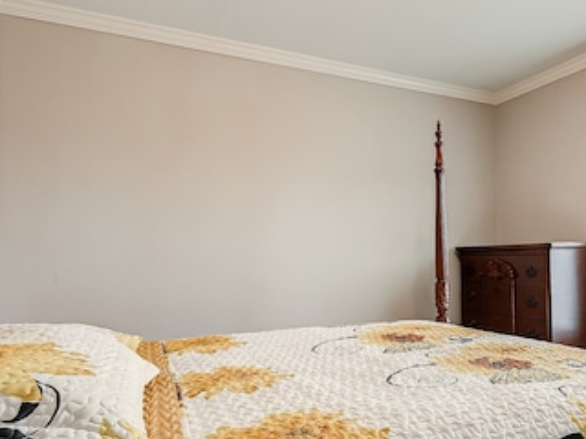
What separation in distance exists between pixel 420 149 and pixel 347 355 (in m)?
2.35

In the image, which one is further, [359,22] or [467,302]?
[467,302]

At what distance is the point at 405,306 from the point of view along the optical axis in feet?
11.3

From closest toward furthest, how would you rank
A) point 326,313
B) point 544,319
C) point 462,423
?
1. point 462,423
2. point 544,319
3. point 326,313

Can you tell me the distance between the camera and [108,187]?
2.87 metres

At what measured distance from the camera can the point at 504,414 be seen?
0.93 meters

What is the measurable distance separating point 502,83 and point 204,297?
263cm

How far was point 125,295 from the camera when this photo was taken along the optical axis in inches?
112

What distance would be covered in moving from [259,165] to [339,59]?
0.90 m

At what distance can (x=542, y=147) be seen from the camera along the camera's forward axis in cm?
332

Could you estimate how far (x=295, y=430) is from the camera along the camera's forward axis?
91 cm

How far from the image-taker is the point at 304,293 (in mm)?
3181

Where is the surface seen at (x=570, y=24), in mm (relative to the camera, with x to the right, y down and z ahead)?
(1581, -1106, 2647)

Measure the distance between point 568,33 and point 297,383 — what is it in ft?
8.76

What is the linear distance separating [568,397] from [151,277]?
2.36m

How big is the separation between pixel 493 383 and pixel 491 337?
76 centimetres

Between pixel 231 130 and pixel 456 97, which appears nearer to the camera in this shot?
pixel 231 130

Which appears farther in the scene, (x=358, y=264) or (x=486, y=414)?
(x=358, y=264)

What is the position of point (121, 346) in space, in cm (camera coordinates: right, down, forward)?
(-45, 35, 139)

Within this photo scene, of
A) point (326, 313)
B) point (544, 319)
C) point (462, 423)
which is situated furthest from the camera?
point (326, 313)

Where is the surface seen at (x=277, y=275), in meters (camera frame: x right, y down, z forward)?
(-0.07, 0.36, 3.14)

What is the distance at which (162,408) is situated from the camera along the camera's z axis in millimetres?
1100

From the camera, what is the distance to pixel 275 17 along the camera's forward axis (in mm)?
2806
